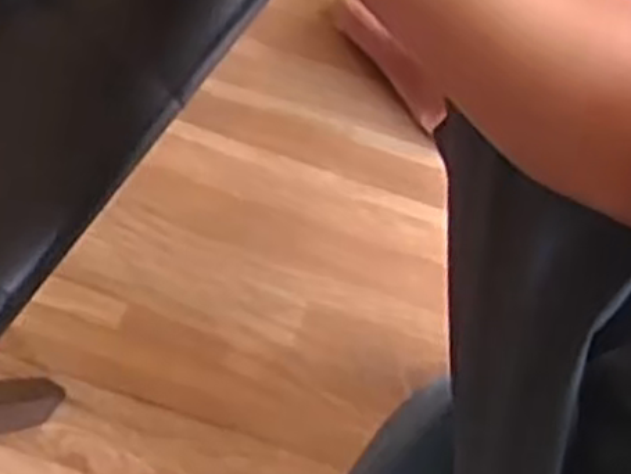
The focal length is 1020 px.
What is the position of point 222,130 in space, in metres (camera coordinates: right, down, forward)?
(-0.096, -0.110, 1.061)

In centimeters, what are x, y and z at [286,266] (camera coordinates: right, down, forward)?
(-3.0, 3.0, 104.5)

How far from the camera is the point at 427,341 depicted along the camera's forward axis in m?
1.04

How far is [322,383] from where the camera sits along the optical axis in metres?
1.03

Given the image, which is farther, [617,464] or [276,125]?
[276,125]

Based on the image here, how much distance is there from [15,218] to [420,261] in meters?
0.55

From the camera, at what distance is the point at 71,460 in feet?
3.33

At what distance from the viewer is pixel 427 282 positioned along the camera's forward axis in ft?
3.44

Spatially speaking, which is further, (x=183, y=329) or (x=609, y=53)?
(x=183, y=329)

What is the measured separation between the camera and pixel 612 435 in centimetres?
52.3

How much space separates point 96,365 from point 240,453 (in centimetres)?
16.8

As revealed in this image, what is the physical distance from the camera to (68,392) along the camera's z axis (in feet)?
3.35

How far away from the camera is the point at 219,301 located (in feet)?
3.40

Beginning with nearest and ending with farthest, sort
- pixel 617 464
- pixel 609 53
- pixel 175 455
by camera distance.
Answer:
pixel 609 53, pixel 617 464, pixel 175 455

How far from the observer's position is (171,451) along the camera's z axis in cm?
102.1

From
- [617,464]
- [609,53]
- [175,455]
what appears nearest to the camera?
[609,53]

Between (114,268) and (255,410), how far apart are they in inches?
7.97

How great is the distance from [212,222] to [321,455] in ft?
0.85

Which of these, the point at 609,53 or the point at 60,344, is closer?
the point at 609,53

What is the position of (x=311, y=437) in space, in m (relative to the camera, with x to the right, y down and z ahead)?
(-0.004, 0.200, 1.025)

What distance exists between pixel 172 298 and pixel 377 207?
22.9 centimetres

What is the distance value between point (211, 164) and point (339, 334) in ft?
0.72

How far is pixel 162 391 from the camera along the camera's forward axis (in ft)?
3.37
